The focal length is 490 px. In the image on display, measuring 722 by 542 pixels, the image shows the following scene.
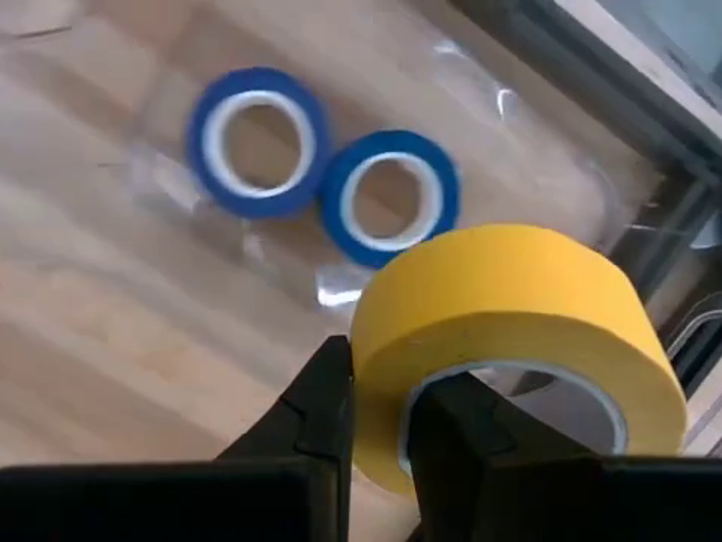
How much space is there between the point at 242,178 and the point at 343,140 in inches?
2.03

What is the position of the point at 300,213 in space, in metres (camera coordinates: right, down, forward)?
(-0.030, -0.028, 0.237)

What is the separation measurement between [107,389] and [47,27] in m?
0.171

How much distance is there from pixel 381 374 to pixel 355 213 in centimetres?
16.3

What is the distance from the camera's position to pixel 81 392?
0.774 feet

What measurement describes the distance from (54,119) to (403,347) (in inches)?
8.30

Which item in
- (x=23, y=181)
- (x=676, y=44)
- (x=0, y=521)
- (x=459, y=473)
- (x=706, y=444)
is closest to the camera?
(x=0, y=521)

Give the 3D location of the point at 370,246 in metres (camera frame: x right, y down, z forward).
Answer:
(0.004, -0.011, 0.218)

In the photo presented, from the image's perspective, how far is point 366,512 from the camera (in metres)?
0.277

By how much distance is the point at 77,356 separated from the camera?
0.232m

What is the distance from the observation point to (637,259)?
0.270m

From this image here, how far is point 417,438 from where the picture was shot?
88mm

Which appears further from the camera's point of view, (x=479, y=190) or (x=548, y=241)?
(x=479, y=190)

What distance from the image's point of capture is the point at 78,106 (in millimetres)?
212

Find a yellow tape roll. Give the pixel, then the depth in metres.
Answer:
(522,325), 0.079 metres

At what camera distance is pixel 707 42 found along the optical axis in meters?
0.256

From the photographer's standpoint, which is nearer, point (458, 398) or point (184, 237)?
point (458, 398)

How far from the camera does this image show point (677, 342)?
0.906 ft
